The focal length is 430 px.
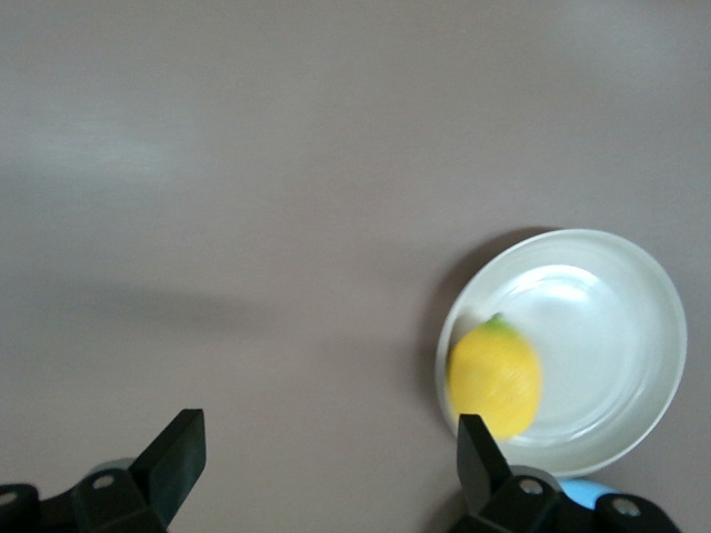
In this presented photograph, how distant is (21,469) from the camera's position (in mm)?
340

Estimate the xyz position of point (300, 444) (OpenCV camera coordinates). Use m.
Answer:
(-0.049, 0.145, 0.358)

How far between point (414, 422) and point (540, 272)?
0.16 m

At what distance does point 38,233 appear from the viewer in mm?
321

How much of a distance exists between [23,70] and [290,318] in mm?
258

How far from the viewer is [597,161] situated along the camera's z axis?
344 millimetres

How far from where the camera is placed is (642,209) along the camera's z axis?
0.35m

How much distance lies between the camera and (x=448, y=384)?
333mm

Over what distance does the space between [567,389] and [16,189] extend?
45.8cm

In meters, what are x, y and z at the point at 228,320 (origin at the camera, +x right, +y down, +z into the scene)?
(-0.103, 0.039, 0.340)

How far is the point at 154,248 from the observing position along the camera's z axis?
0.33 m

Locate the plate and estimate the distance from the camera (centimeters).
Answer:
(600, 333), 35.7 centimeters

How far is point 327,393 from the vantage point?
0.35m

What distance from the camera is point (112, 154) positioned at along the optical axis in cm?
31.6

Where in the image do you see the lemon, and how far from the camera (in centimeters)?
(494, 375), 30.7 centimeters

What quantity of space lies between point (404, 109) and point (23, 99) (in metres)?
0.27
